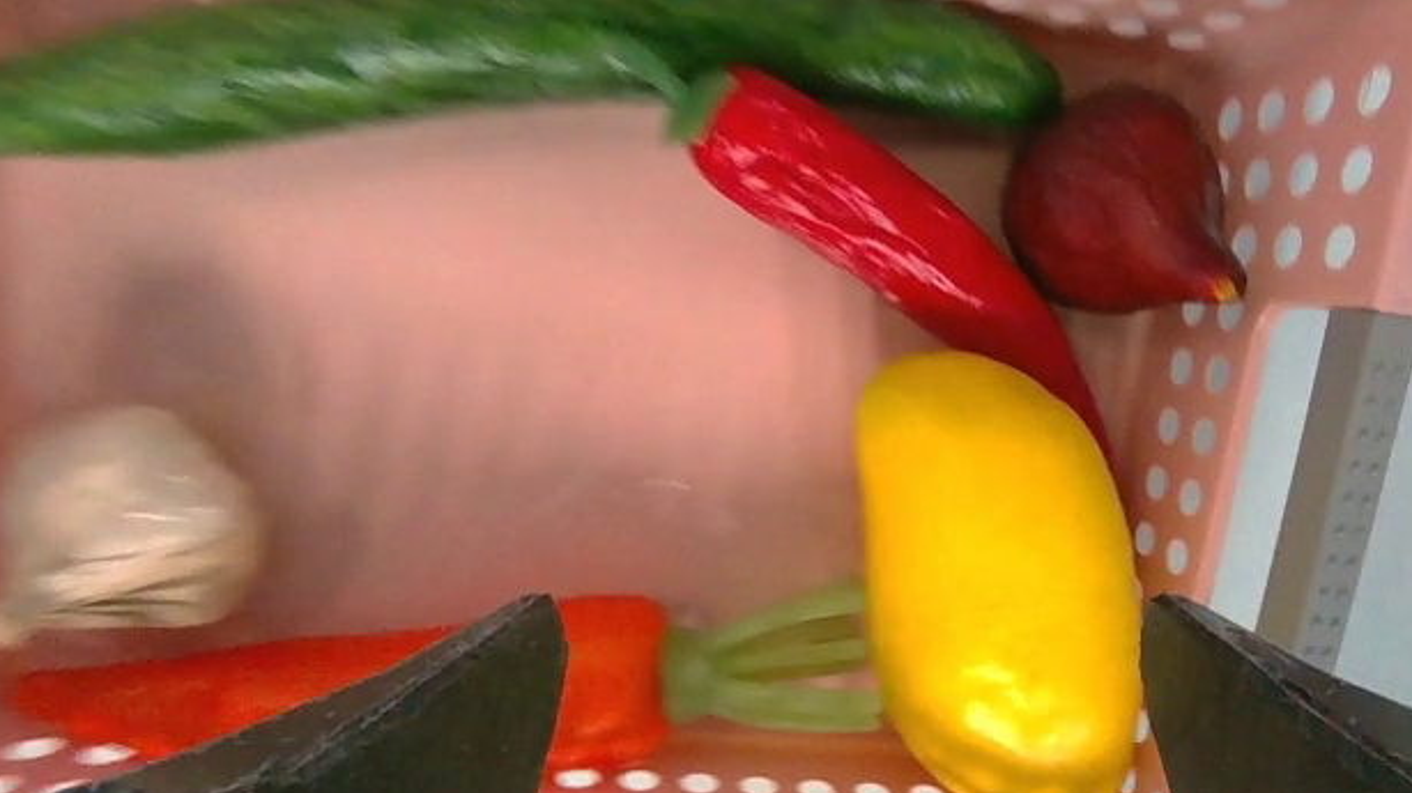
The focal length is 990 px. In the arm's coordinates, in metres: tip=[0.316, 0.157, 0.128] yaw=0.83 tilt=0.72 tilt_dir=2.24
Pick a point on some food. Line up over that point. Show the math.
Food: pixel (1114, 196)
Where the gripper would land: (796, 491)
Error right in the picture ≈ 0.064 m
Error up in the picture ≈ 0.069 m
Picture right, in the arm's axes = (cos(yaw), sin(yaw)) = (cos(0.83), sin(0.83)) = (0.675, 0.738)
Picture up, in the arm's axes = (-sin(yaw), cos(yaw)) = (-0.738, 0.675)
Move = error right × picture right + error up × picture up = 0.064 × (0.675, 0.738) + 0.069 × (-0.738, 0.675) = (-0.008, 0.094) m
Target = tip + move = (0.316, 0.157) + (-0.008, 0.094) = (0.308, 0.251) m
Distance to move = √((-0.008)² + 0.094²) = 0.094 m
Lined up before moving (within 0.02 m)? 0.094 ≥ 0.02, so no
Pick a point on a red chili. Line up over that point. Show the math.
Red chili: pixel (794, 166)
Where the gripper would land: (796, 491)
Error right in the picture ≈ -0.003 m
Error up in the picture ≈ 0.074 m
Picture right, in the arm's axes = (cos(yaw), sin(yaw)) = (cos(0.83), sin(0.83)) = (0.675, 0.738)
Picture up, in the arm's axes = (-sin(yaw), cos(yaw)) = (-0.738, 0.675)
Move = error right × picture right + error up × picture up = -0.003 × (0.675, 0.738) + 0.074 × (-0.738, 0.675) = (-0.057, 0.048) m
Target = tip + move = (0.316, 0.157) + (-0.057, 0.048) = (0.259, 0.205) m
Distance to move = √((-0.057)² + 0.048²) = 0.075 m
Lined up before moving (within 0.02 m)? 0.075 ≥ 0.02, so no
